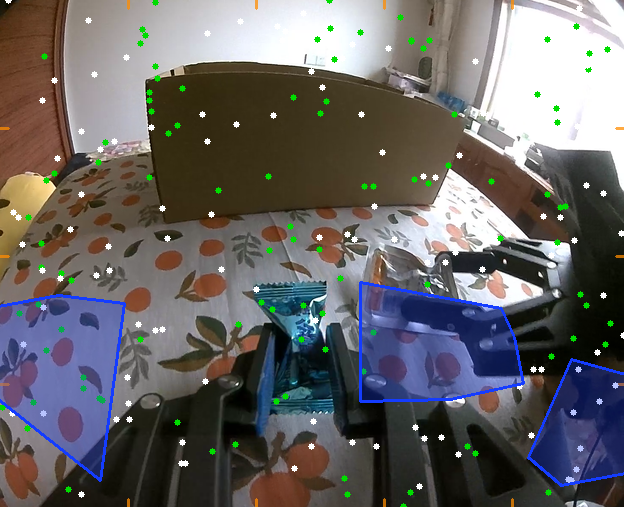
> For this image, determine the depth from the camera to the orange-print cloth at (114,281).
Around 14.6 cm
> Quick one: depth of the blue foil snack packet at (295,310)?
Around 11.8 cm
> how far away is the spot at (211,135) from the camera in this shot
Around 16.2 cm
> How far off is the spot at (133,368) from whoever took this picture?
Around 10.8 cm
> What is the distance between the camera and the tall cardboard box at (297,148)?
Around 19.6 cm
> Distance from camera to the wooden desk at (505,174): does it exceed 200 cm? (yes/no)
No
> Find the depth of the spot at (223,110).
Around 15.2 cm
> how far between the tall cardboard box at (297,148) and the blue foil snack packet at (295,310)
Around 13.4 cm
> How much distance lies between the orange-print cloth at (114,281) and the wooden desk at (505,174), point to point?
Around 156.9 cm
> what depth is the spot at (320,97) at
Around 16.9 cm
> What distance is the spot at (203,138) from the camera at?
Around 16.2 cm
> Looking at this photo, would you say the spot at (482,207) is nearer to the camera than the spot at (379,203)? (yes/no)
No
